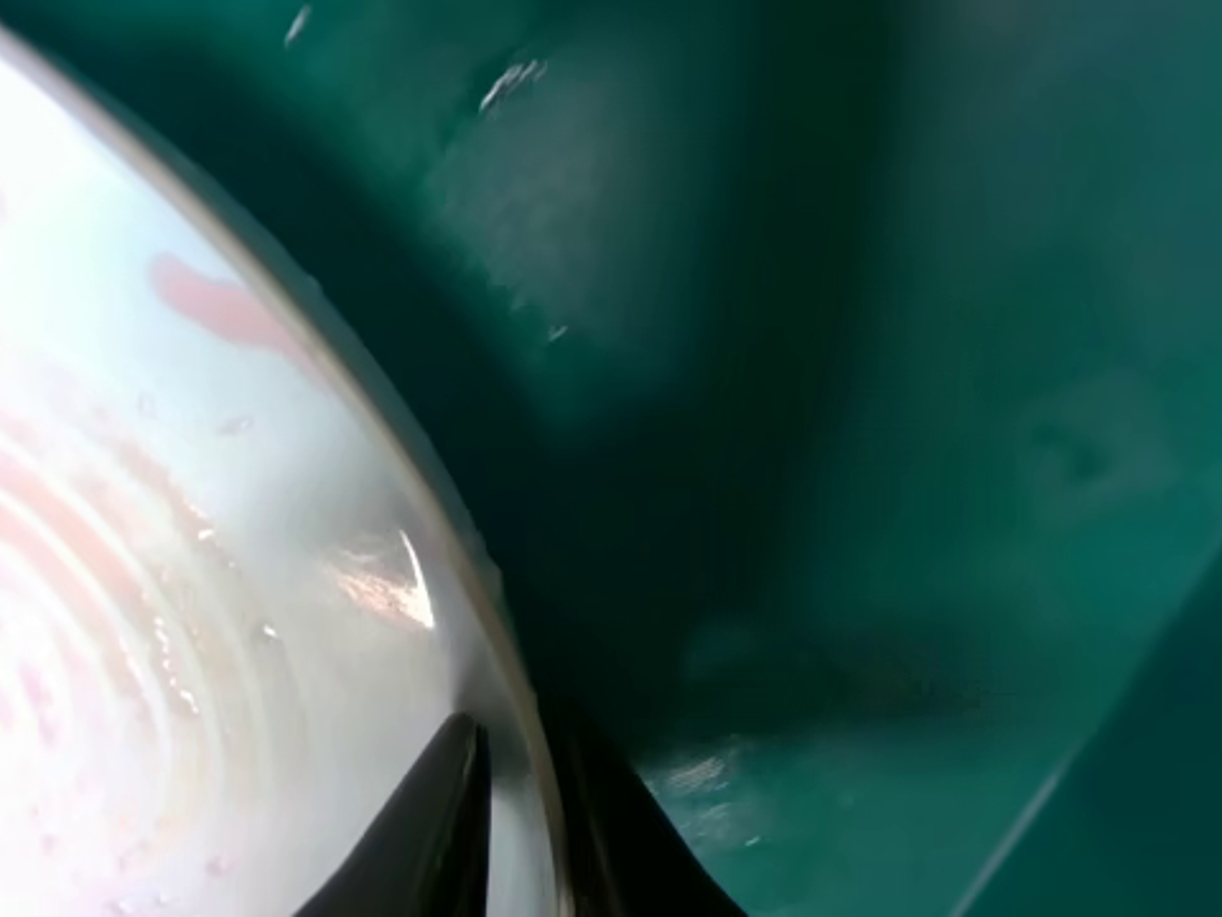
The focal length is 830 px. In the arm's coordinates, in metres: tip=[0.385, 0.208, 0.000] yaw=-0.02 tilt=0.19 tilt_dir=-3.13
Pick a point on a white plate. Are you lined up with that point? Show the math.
White plate: pixel (16, 561)
Spot straight below the gripper: (517, 758)
Offset right in the image ≈ -0.062 m
Offset up in the image ≈ 0.019 m
Image right, in the arm's axes = (cos(yaw), sin(yaw)) = (cos(-0.02), sin(-0.02)) = (1.000, -0.020)
Image up, in the arm's axes = (-sin(yaw), cos(yaw)) = (0.020, 1.000)
Move = offset right × image right + offset up × image up = -0.062 × (1.000, -0.020) + 0.019 × (0.020, 1.000) = (-0.062, 0.020) m
Goal = tip + move = (0.385, 0.208) + (-0.062, 0.020) = (0.323, 0.228) m
Length of the move = √((-0.062)² + 0.020²) = 0.065 m
Lined up (within 0.02 m)? 0.065 ≥ 0.02, so no
